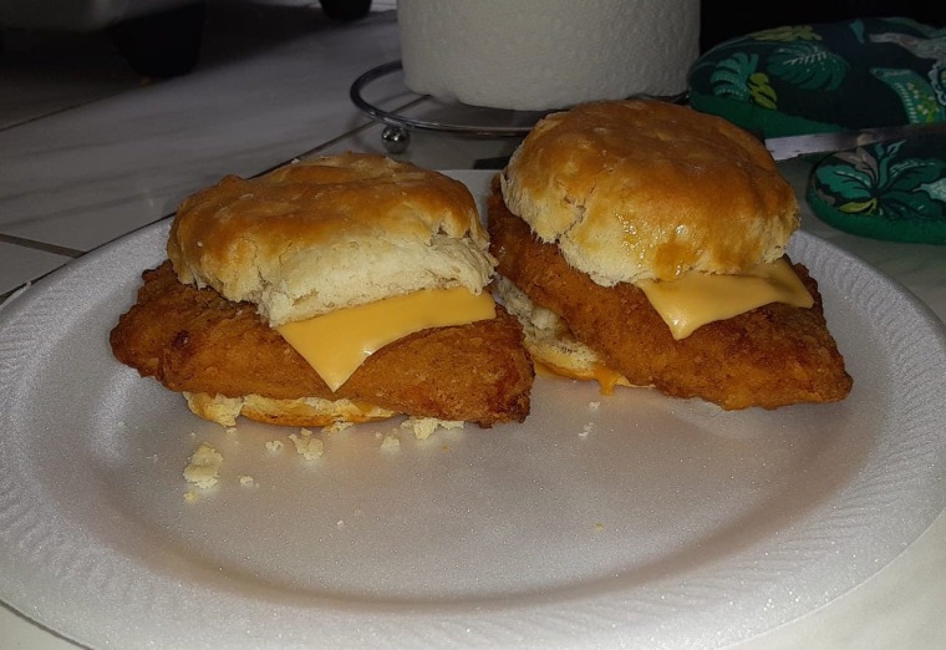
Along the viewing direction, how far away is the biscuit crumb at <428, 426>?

40.4 cm.

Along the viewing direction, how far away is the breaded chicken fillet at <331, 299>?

39.0 cm.

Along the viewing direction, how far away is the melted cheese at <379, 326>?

39.4 cm.

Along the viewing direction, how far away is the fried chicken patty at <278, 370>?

39.4 cm.

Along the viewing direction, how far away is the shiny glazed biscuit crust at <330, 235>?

38.9 cm.

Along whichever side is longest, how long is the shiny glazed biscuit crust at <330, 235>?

8.6 cm.

